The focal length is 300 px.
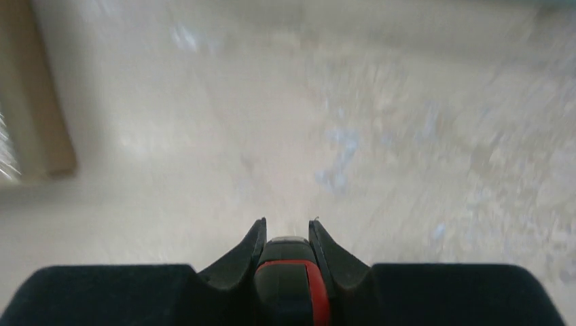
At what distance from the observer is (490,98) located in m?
0.270

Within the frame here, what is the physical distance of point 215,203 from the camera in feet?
0.858

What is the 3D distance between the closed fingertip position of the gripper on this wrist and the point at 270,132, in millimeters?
126

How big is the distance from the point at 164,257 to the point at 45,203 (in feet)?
0.362

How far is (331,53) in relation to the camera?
0.258 metres

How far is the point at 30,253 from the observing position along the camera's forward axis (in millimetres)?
254

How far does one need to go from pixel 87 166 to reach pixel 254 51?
174mm

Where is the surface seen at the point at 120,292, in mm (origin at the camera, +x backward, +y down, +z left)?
(-33, 14, 20)

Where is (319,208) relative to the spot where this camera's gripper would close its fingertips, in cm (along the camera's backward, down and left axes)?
(-12.0, 1.1, -2.6)

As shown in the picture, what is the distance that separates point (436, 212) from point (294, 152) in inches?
5.70

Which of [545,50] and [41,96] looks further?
[545,50]

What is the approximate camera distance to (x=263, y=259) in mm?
90

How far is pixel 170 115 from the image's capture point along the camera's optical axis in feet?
0.831

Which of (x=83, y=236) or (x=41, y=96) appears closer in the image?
(x=41, y=96)

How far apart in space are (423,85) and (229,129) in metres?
0.178

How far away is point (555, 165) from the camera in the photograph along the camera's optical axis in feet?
0.915

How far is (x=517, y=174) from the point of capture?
0.277 meters

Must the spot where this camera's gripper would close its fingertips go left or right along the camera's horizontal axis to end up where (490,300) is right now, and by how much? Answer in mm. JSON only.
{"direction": "right", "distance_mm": 24}

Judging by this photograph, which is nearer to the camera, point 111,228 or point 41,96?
point 41,96

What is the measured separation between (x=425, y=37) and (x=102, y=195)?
1.041 feet

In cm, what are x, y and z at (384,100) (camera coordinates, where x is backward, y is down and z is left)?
(-26.4, -5.9, -8.2)

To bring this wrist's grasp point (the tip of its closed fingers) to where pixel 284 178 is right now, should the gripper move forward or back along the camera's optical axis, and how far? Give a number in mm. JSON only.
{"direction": "forward", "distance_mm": 116}

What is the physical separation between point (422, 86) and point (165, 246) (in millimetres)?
272

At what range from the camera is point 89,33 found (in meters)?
0.244

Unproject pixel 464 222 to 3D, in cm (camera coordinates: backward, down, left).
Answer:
(-27.8, 5.3, -16.3)
